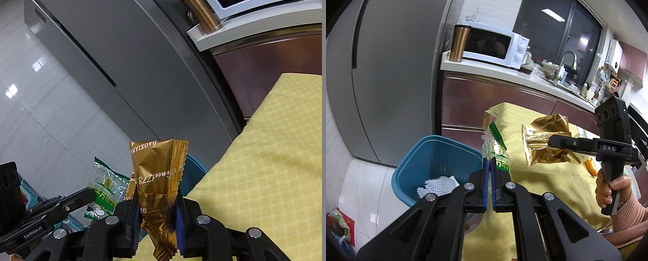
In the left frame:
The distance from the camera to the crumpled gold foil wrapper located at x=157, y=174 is 0.101 m.
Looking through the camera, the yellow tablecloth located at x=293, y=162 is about 0.148 m away.
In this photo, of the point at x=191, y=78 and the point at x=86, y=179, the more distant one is the point at x=86, y=179.
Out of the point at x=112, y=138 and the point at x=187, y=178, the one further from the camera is the point at x=112, y=138.
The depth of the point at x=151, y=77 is 0.682 m.
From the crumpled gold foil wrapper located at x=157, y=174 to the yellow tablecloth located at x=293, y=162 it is 0.161 m.
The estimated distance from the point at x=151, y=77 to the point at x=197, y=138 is 0.370 m.
